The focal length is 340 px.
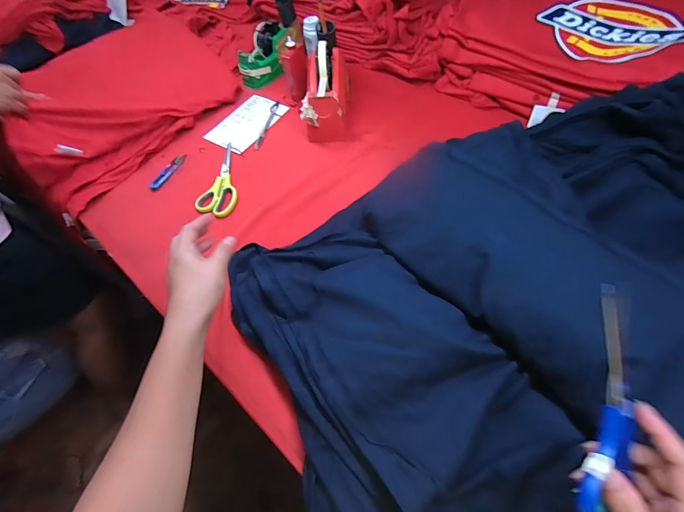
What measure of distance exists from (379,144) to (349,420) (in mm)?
488

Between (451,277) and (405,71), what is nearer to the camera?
(451,277)

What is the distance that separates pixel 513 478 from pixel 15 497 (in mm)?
1746

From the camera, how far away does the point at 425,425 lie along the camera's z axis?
1.138 feet

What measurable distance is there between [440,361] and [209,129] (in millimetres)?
662

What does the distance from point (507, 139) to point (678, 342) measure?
32.2 cm

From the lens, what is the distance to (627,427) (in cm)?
26.1

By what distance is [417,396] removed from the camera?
1.176 feet

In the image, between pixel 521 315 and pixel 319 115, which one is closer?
pixel 521 315

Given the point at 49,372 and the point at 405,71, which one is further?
the point at 49,372

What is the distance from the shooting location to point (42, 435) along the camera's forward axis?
4.181ft

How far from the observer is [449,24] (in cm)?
64.9

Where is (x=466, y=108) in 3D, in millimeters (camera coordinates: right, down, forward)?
(244, -289, 674)

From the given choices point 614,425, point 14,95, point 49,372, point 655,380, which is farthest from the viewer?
point 49,372

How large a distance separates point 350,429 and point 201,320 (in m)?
0.191

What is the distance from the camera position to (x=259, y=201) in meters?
0.618

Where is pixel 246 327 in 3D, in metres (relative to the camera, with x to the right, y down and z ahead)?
(-0.127, 0.095, 0.462)

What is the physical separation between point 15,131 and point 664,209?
1048mm

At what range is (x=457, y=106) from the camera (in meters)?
0.673

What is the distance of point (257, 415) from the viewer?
429mm

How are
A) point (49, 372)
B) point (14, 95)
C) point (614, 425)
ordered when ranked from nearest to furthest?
point (614, 425) → point (14, 95) → point (49, 372)

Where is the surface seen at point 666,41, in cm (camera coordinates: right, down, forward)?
(50.4, -33.4, 53.5)

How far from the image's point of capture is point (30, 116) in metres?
0.663
